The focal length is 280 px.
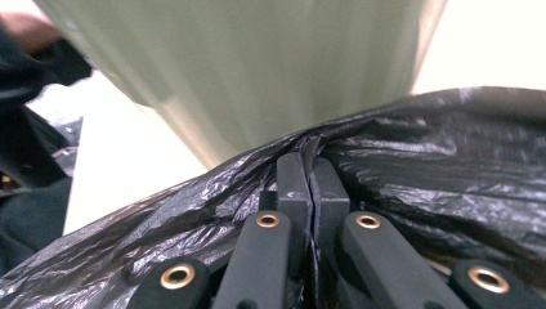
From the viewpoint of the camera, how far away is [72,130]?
1276mm

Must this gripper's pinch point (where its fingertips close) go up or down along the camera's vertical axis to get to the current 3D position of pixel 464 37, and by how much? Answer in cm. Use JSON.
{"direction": "up", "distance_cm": 11.2}

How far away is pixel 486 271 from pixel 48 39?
444 millimetres

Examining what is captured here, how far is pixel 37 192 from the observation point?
34.3 centimetres

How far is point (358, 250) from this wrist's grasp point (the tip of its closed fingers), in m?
0.053

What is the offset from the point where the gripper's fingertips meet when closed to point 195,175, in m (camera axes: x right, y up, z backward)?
(-0.066, -0.009, -0.096)

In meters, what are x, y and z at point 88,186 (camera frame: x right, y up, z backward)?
(-0.146, -0.025, -0.220)

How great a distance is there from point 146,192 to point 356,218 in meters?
0.177

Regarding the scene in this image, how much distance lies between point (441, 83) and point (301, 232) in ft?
0.682

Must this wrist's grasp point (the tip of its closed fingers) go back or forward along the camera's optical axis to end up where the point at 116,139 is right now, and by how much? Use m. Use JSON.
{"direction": "forward", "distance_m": 0.135}

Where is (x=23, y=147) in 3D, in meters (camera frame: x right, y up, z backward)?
(-0.373, 0.010, -0.417)

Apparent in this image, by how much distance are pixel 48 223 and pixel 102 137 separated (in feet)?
0.484

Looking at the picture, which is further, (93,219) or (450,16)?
(450,16)

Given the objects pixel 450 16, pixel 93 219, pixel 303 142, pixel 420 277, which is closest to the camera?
pixel 420 277

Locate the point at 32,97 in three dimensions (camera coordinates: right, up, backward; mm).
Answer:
(-302, 72, -350)

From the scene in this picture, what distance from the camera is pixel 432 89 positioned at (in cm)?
22.0

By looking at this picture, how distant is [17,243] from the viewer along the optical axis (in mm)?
289

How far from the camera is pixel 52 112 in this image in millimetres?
1237

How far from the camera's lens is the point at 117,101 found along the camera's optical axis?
0.281m

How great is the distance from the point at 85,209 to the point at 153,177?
0.054 m

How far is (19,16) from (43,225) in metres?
0.229

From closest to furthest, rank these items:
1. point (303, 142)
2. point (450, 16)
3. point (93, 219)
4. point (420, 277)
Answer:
point (420, 277) < point (303, 142) < point (93, 219) < point (450, 16)

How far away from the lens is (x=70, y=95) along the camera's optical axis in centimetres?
123.6

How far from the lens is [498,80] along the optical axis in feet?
0.704

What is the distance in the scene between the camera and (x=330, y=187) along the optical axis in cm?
8.1

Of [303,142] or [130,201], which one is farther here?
[130,201]

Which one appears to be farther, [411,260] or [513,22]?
[513,22]
